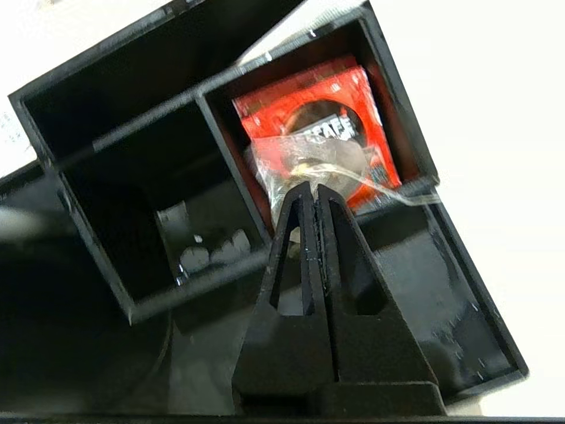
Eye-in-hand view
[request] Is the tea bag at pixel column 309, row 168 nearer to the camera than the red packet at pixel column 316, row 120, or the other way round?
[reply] The tea bag.
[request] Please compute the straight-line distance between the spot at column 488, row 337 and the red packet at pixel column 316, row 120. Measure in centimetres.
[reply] Approx. 15.7 cm.
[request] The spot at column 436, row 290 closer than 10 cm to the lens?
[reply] No.
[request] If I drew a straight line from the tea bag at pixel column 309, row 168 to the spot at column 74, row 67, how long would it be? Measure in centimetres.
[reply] Approx. 11.9 cm.
